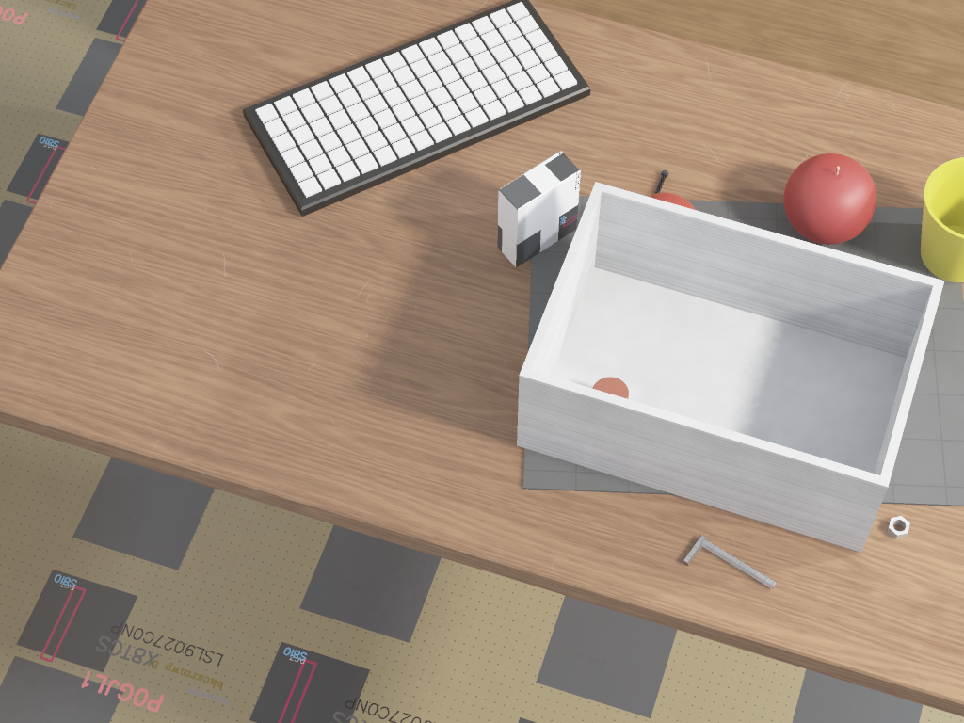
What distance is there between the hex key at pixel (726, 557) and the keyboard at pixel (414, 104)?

0.53 m

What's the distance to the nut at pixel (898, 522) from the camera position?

1.61 m

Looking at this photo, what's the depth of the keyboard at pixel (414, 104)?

1.81 m

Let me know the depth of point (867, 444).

1.64 m

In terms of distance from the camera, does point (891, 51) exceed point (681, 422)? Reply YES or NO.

YES

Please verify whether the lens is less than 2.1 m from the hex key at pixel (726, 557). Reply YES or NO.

YES

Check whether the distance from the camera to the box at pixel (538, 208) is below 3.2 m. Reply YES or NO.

YES

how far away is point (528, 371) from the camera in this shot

1.54 m

